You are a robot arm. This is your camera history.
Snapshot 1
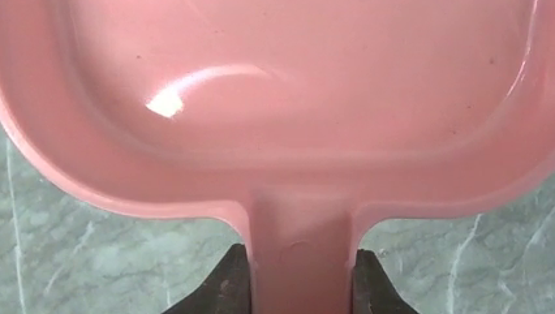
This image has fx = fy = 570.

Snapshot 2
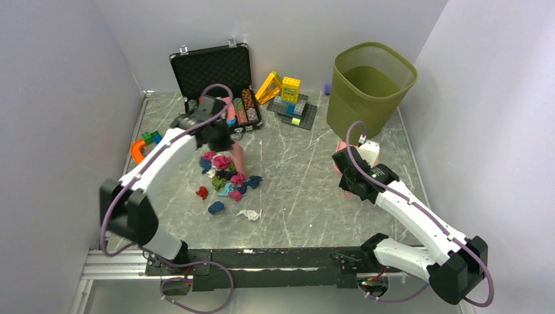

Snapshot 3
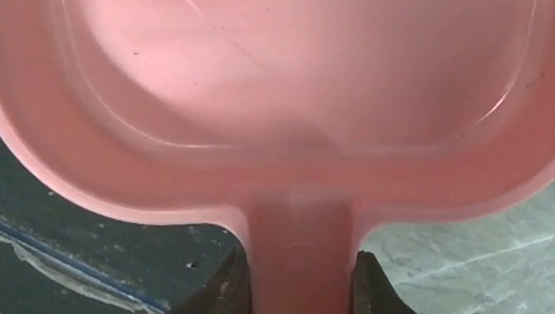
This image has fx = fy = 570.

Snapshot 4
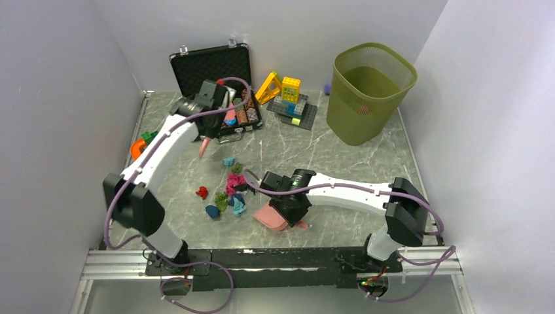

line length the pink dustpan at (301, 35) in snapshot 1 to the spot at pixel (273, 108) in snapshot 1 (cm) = 2.2
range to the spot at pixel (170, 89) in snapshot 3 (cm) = 15.4
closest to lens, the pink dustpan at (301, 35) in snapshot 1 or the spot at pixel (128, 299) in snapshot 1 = pink dustpan at (301, 35) in snapshot 1
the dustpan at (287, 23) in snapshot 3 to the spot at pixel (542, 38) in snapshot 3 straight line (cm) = 6.5
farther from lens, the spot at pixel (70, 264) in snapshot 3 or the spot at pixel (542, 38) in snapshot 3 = spot at pixel (70, 264) in snapshot 3
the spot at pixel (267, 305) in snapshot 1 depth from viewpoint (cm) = 13.5
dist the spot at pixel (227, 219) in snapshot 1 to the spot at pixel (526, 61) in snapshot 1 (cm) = 9.1
